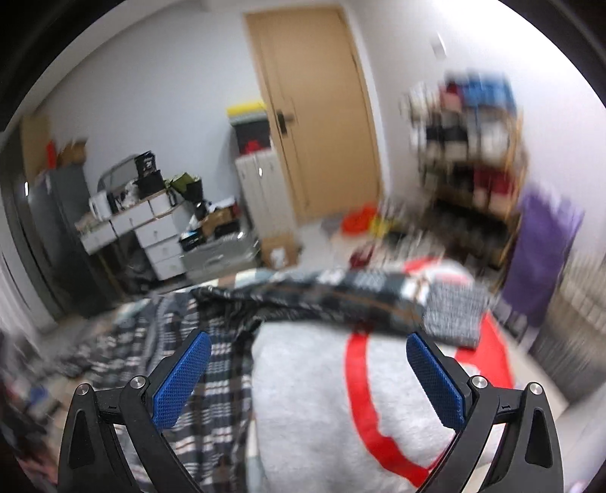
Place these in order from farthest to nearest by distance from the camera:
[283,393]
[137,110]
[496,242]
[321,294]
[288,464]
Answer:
[137,110] → [496,242] → [321,294] → [283,393] → [288,464]

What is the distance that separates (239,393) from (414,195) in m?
1.796

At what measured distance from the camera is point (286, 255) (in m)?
1.427

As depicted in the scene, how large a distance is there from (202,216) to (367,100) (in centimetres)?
167.6

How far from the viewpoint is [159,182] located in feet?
4.335

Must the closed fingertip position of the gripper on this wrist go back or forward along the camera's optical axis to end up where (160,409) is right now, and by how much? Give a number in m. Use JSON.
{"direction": "back", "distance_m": 0.072}

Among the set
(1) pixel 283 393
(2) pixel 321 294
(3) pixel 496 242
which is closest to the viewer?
(1) pixel 283 393

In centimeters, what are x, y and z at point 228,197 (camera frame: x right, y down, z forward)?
(-65.3, -52.9, 179.5)

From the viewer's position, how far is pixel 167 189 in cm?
137.7

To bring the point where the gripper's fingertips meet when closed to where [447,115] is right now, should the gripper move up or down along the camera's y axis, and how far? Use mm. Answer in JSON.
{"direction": "up", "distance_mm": 709}

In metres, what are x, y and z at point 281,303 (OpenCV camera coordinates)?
(-0.028, 0.043, 0.244)

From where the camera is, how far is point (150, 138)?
1.406m

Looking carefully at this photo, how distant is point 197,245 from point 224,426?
1189 mm

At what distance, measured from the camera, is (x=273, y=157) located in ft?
4.331

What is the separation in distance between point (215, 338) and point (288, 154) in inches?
66.73

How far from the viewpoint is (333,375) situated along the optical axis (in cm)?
16.7

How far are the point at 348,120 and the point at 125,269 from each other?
2236 mm

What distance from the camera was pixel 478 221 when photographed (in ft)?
2.872

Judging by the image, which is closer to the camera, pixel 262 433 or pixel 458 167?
pixel 262 433

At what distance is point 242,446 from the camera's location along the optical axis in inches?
8.94

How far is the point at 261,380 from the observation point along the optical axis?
0.185 metres

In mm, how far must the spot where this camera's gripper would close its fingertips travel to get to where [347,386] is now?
68

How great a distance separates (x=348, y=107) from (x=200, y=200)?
1.436 m

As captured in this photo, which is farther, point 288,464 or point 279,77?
point 279,77

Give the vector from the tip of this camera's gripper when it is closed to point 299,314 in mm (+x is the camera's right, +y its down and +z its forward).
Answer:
(-11, 16, 102)

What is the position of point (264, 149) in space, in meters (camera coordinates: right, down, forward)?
(-0.291, -0.740, 1.400)

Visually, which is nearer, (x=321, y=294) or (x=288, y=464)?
(x=288, y=464)
